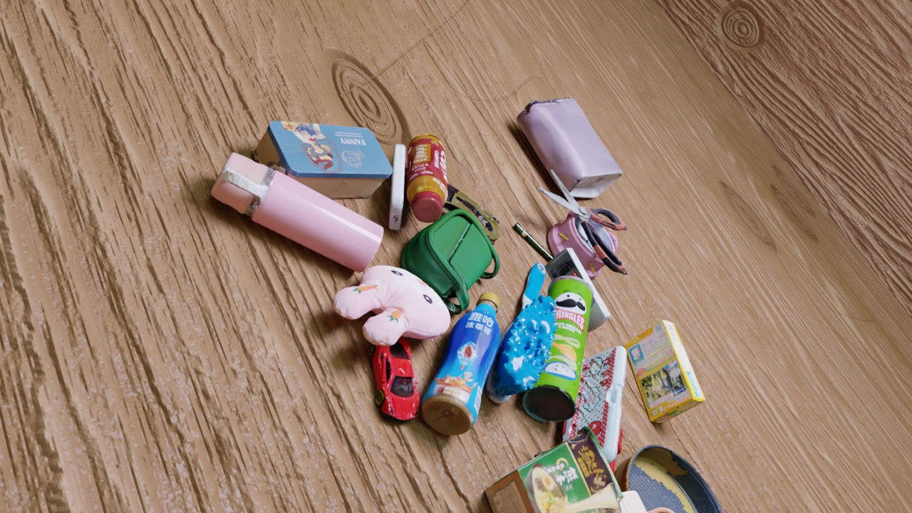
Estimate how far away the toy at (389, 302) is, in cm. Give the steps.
Opposite edges: (333, 307), (447, 307)
Actual span across the line of sight ≈ 13.5 cm
Apparent span = 447 − 333 = 114 px
Focal length ≈ 650 px
Depth = focal length × actual span / apparent span = 650 × 13.5 / 114 = 77.0 cm
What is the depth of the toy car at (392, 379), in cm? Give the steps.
Opposite edges: (388, 346), (402, 421)
Actual span across the line of sight ≈ 8.7 cm
Apparent span = √((402 − 388)² + (421 − 346)²) = 76 px
Depth = focal length × actual span / apparent span = 650 × 8.7 / 76 = 74.4 cm
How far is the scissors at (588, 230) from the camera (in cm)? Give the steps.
Opposite edges: (549, 170), (626, 273)
Actual span across the line of sight ≈ 22.1 cm
Apparent span = √((626 − 549)² + (273 − 170)²) = 129 px
Depth = focal length × actual span / apparent span = 650 × 22.1 / 129 = 111.4 cm
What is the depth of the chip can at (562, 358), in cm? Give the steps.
Opposite edges: (569, 276), (545, 422)
Actual span across the line of sight ≈ 20.9 cm
Apparent span = √((569 − 545)² + (422 − 276)²) = 148 px
Depth = focal length × actual span / apparent span = 650 × 20.9 / 148 = 91.8 cm
